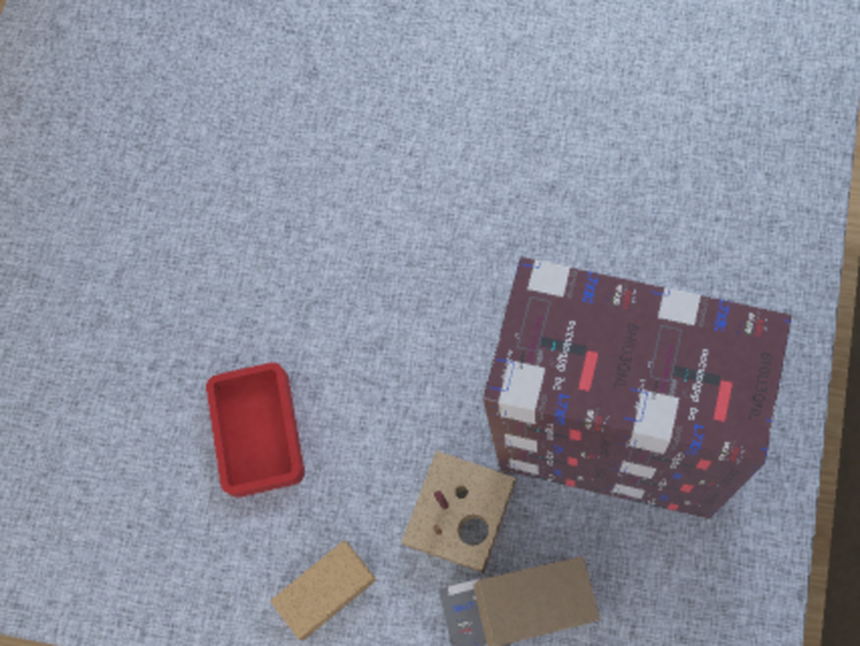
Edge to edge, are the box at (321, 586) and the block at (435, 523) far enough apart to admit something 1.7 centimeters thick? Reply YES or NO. YES
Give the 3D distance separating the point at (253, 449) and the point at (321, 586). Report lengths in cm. 14.2 centimeters
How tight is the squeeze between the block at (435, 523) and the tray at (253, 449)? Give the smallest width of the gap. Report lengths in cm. 10.6 centimeters
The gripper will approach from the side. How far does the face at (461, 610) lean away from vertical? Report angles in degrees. 90°
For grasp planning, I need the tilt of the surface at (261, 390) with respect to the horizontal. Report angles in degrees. 1°
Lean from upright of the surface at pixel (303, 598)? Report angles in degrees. 90°
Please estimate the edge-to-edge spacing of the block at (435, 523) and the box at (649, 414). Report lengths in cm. 0.6 centimeters
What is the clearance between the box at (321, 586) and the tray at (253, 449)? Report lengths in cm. 7.0 centimeters
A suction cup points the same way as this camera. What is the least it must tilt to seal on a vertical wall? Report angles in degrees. 69°
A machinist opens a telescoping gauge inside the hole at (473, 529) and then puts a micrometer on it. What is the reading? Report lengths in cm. 2.7 centimeters
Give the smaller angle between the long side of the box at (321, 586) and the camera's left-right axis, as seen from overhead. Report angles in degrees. 38°
